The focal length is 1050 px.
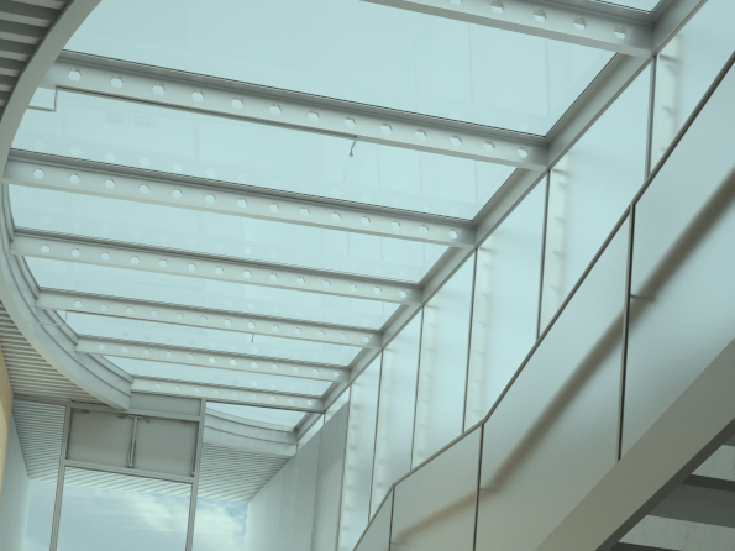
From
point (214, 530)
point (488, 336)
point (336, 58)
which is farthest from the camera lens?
point (214, 530)

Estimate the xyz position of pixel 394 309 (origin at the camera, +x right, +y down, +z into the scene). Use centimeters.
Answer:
(33, 41, 1352)

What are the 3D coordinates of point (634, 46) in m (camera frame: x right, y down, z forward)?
(1.83, -1.48, 8.04)

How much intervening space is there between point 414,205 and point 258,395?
7046mm

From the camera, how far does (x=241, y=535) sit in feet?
53.0

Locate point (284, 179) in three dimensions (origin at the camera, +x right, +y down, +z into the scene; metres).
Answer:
(-0.75, -0.81, 10.46)

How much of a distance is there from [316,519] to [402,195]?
7.23 meters

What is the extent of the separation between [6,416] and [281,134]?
776 cm

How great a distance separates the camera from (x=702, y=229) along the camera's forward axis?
3595 mm

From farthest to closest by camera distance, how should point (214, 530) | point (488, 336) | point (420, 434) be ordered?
point (214, 530) > point (420, 434) > point (488, 336)

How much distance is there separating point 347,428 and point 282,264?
3.92m

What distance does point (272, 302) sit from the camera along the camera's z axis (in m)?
13.4

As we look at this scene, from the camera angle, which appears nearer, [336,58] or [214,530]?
[336,58]

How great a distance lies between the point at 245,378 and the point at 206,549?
268 centimetres

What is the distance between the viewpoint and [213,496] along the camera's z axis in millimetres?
16290

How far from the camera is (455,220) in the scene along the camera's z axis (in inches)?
438

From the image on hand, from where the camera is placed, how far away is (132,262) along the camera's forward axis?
40.8 feet

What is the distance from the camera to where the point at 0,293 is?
467 inches

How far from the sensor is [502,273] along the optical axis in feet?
33.6

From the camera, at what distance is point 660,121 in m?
7.75

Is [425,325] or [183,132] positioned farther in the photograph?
[425,325]

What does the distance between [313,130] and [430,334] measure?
3.65 meters

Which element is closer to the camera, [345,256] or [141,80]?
[141,80]
